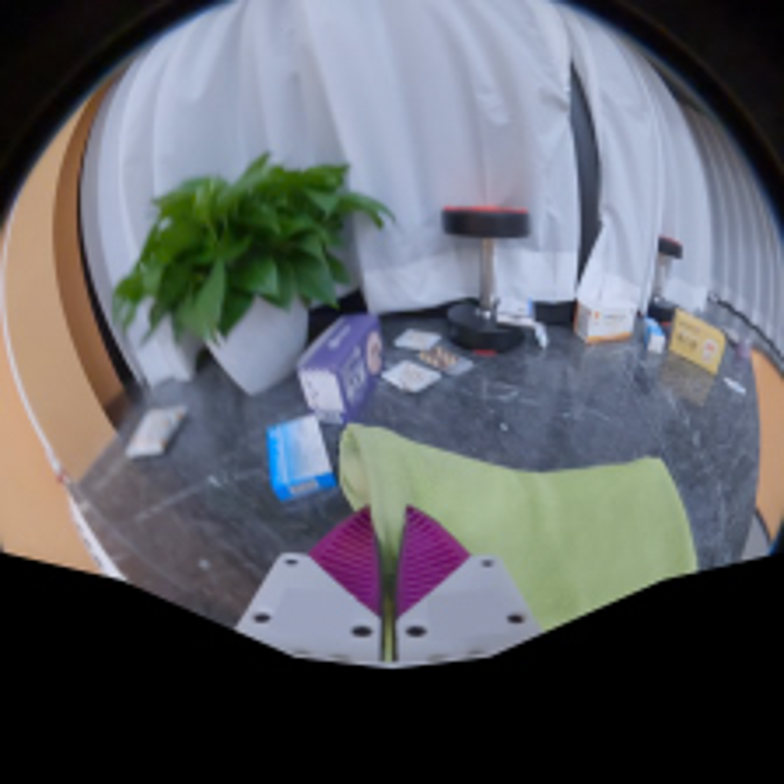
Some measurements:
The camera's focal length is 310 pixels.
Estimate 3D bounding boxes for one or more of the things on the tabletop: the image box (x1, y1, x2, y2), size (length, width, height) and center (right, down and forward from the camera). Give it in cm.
blue and white box: [266, 416, 336, 500]; [10.8, 7.5, 2.6]; [-11.6, 8.3, 36.3] cm

